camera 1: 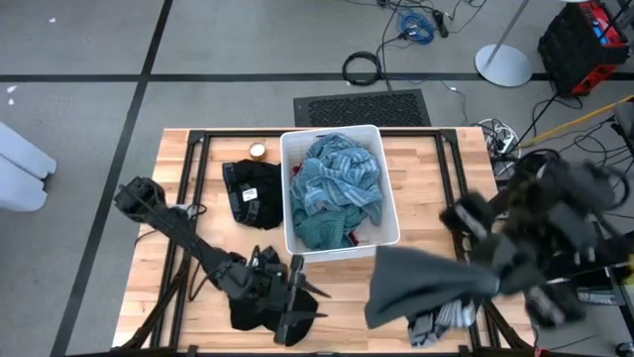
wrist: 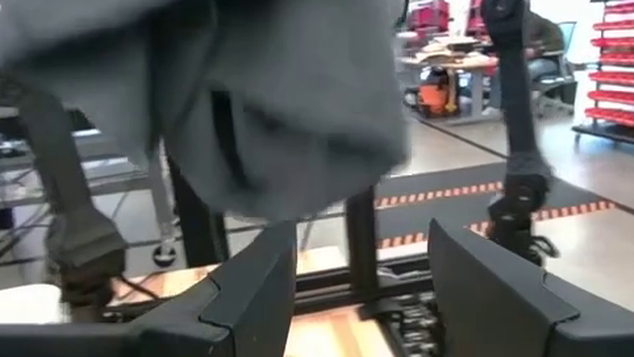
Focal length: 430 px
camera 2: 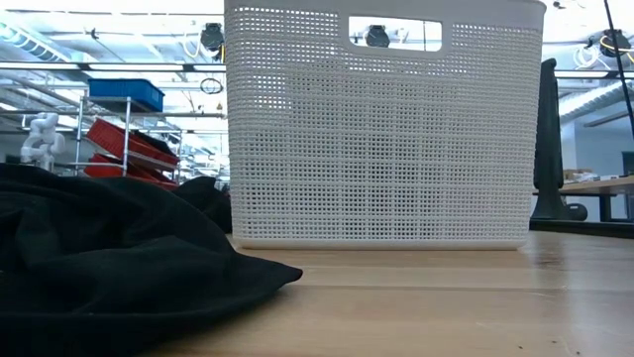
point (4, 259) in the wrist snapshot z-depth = 2.6m
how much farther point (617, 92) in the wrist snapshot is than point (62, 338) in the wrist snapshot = 3.2m
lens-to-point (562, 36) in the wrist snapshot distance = 4.3m
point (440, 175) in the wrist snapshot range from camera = 3.2m
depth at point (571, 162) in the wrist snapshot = 3.1m
